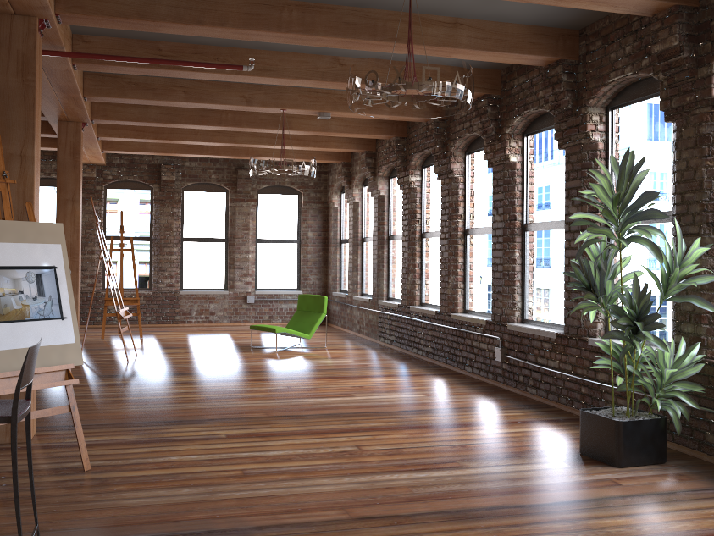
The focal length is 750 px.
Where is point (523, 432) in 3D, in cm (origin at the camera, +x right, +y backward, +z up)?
(131, -596, -129)

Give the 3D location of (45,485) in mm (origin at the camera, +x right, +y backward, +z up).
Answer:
(-1826, -4394, -1274)

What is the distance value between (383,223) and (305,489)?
8.06m

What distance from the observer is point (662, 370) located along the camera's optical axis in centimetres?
512

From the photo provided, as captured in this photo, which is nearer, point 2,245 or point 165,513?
point 165,513

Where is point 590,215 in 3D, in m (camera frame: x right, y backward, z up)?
(1.58, -5.10, 0.36)

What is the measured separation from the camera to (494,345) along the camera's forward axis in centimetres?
824

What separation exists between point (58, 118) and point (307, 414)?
5412mm

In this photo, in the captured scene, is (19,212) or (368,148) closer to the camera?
(19,212)

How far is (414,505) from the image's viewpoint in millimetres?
4157

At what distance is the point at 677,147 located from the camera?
5.47m

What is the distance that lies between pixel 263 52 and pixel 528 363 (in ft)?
13.2

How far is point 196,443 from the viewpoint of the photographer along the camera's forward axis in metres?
5.45

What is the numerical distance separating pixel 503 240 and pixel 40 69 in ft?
15.8

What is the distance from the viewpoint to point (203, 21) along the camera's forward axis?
568 cm

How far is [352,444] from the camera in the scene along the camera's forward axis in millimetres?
5498

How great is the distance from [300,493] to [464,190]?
5.77 metres

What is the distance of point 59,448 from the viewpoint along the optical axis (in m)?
5.24

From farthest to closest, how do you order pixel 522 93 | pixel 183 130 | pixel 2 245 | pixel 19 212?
1. pixel 183 130
2. pixel 522 93
3. pixel 19 212
4. pixel 2 245

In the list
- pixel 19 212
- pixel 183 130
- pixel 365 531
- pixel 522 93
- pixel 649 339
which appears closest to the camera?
pixel 365 531

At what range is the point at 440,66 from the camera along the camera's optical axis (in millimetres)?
4383

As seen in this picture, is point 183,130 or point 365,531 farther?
point 183,130

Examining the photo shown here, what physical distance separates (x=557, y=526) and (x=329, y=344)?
8.15 m
